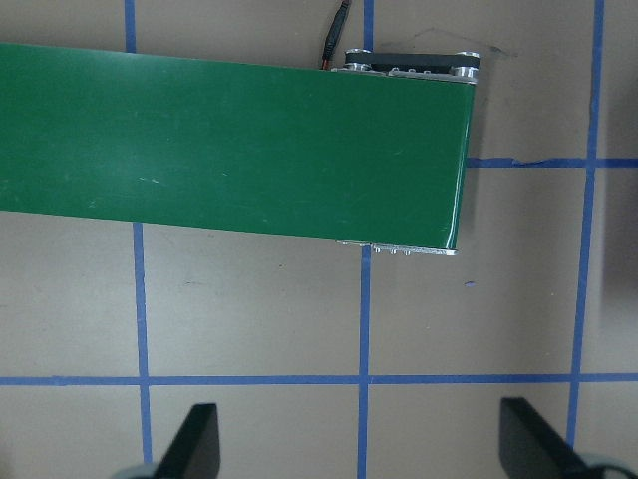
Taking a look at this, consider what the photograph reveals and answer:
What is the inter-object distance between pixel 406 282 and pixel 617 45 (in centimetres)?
33.2

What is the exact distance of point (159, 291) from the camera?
0.501 meters

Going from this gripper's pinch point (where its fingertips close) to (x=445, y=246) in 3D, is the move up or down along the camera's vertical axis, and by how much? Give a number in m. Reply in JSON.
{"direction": "up", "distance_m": 0.050}

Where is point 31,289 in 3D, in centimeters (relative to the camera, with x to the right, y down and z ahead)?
(-31.9, 5.8, 49.8)

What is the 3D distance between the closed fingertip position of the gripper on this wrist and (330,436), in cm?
40.3

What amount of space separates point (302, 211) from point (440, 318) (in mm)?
208

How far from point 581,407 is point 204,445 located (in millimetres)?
535

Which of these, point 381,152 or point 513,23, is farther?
point 513,23

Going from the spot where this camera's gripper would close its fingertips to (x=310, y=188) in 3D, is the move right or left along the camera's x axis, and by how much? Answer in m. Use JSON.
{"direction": "left", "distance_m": 0.024}

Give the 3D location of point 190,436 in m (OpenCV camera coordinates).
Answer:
(-0.036, 0.053, 0.122)

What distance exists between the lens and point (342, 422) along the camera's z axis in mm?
524

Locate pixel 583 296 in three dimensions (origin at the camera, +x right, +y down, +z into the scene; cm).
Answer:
(28.7, 6.7, 51.0)

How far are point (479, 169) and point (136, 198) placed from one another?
1.137 ft

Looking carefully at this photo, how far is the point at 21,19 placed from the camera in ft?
1.523

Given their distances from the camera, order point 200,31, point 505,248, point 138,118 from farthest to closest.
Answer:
point 505,248, point 200,31, point 138,118

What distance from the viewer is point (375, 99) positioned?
0.412 meters

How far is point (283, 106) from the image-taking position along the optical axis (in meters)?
0.412

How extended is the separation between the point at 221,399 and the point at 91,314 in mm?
171

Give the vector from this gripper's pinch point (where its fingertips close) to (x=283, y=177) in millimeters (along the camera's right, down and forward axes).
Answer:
(-48, -114, 259)

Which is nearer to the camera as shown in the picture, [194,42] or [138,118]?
[138,118]

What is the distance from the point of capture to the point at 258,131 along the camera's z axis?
0.414 m

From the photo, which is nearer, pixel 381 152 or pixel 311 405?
pixel 381 152

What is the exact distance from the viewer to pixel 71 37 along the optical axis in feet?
1.533

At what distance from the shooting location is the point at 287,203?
1.379 feet

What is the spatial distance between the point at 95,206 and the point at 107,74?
118 mm

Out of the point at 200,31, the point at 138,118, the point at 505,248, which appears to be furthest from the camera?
the point at 505,248

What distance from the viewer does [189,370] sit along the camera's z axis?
0.513 metres
